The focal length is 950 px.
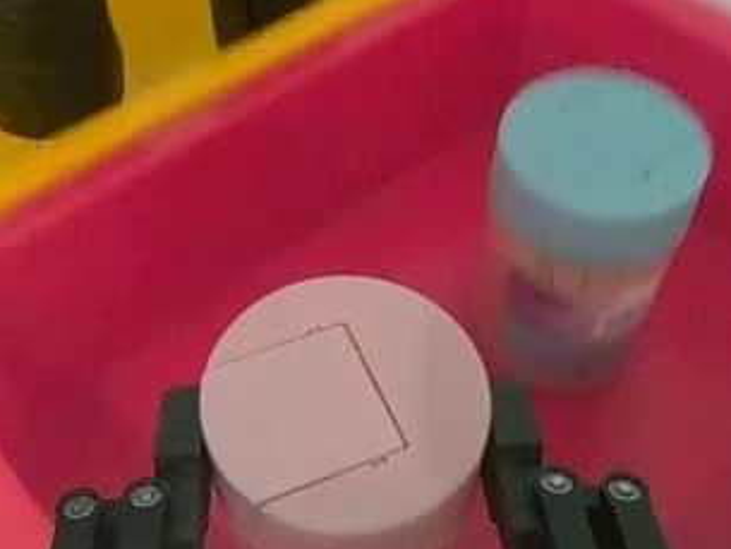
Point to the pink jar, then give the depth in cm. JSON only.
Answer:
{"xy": [327, 377], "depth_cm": 15.6}

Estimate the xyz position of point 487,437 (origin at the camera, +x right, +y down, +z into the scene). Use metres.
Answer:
(0.019, 0.026, 0.156)

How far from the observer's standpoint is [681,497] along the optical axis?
0.841ft

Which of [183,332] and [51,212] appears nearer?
[51,212]

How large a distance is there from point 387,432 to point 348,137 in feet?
0.506

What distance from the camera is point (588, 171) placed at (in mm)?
216

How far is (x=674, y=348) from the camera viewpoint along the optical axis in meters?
0.282

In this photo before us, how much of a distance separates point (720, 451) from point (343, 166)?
13.5 cm

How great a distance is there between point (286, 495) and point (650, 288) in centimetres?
12.7

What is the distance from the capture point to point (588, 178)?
0.706 ft

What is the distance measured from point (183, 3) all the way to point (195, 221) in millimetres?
162

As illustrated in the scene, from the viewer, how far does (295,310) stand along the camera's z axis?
0.162 metres

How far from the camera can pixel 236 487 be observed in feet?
0.484

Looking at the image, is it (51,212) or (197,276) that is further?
(197,276)

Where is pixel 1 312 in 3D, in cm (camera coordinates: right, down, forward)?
(-9.1, 1.0, 23.1)

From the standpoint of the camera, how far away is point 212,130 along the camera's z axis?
0.811 ft

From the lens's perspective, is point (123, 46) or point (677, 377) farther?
point (123, 46)

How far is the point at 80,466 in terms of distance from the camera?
0.857 feet
